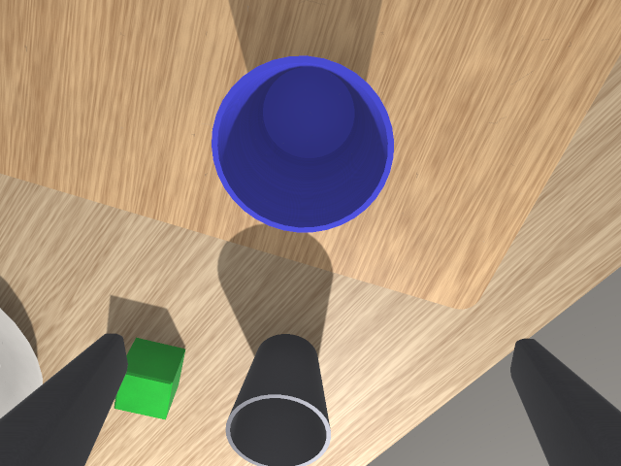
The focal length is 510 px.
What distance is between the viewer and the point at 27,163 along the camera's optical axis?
0.344 metres

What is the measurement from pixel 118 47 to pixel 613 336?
66.2 cm

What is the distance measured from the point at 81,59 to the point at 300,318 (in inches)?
9.08

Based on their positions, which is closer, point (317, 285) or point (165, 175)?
point (165, 175)

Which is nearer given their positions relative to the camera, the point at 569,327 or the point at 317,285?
the point at 317,285

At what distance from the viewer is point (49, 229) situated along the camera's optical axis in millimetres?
367

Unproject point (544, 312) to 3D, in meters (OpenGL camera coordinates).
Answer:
(0.175, -0.059, -0.382)

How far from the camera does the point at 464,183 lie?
1.108 ft

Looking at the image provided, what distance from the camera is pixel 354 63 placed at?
1.005 ft

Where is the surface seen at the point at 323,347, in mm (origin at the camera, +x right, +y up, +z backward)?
(10, -90, -405)

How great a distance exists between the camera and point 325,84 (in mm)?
309

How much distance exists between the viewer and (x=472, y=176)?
13.20 inches

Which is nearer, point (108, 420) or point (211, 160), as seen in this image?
point (211, 160)

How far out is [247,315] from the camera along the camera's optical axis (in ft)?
1.293

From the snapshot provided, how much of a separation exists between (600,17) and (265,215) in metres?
0.219

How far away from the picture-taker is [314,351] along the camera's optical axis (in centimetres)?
40.1

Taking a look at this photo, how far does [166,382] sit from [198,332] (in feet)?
0.149
